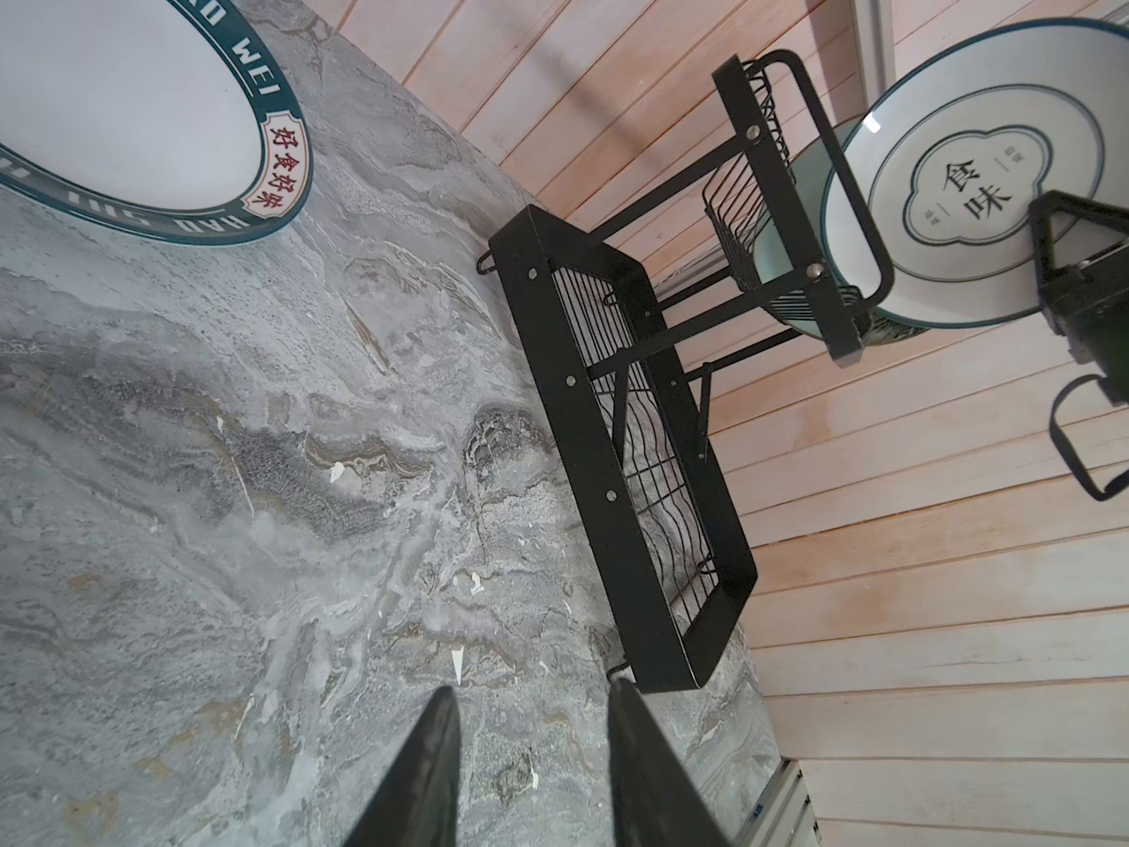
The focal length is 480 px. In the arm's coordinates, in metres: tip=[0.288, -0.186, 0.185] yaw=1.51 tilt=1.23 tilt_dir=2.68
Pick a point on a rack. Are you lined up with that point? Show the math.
Rack: at (625, 416)
Where the gripper would land, going straight down: (208, 747)
Gap right in the image ≈ 0.202 m
Gap up in the image ≈ 0.214 m
Image right, in the arm's axes = (cos(yaw), sin(yaw)) = (cos(1.51), sin(1.51)) = (0.061, 0.998)
Image up, in the arm's axes = (-sin(yaw), cos(yaw)) = (-0.998, 0.061)
Move = gap right × image right + gap up × image up = 0.202 × (0.061, 0.998) + 0.214 × (-0.998, 0.061) = (-0.201, 0.215) m
Goal = tip + move = (0.288, -0.186) + (-0.201, 0.215) = (0.087, 0.029) m
Length of the move = √((-0.201)² + 0.215²) = 0.294 m
Lined up (within 0.02 m)? 0.294 ≥ 0.02, so no
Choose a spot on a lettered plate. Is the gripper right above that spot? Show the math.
Lettered plate: at (126, 110)
Where the gripper would land, going straight down: (208, 747)
Gap right in the image ≈ -0.130 m
Gap up in the image ≈ 0.259 m
Image right, in the arm's axes = (cos(yaw), sin(yaw)) = (cos(1.51), sin(1.51)) = (0.061, 0.998)
Image up, in the arm's axes = (-sin(yaw), cos(yaw)) = (-0.998, 0.061)
Move = gap right × image right + gap up × image up = -0.130 × (0.061, 0.998) + 0.259 × (-0.998, 0.061) = (-0.266, -0.114) m
Goal = tip + move = (0.288, -0.186) + (-0.266, -0.114) = (0.022, -0.300) m
Length of the move = √((-0.266)² + (-0.114)²) = 0.289 m
Lined up (within 0.02 m)? 0.289 ≥ 0.02, so no
